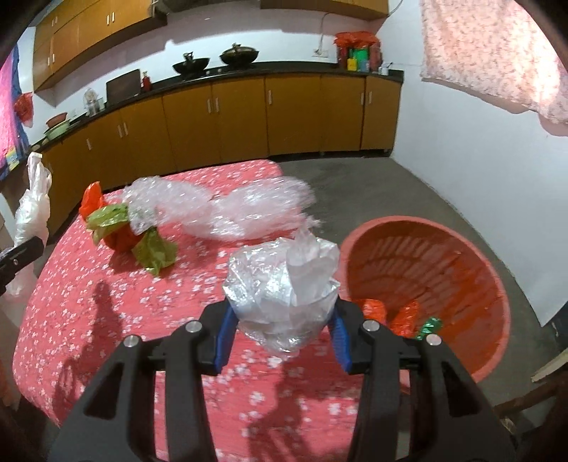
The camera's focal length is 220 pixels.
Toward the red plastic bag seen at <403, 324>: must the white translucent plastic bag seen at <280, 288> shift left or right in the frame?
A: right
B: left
A: right
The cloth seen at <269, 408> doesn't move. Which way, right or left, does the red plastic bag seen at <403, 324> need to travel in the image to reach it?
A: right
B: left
B: left
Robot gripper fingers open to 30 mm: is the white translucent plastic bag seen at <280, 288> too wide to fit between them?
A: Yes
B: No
A: Yes
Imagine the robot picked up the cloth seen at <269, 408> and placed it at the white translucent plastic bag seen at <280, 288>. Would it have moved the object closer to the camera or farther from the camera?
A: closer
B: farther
A: closer
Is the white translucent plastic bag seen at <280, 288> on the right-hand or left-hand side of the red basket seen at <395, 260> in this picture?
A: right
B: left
B: left
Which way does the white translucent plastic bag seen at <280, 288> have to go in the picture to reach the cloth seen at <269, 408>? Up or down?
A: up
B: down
B: down
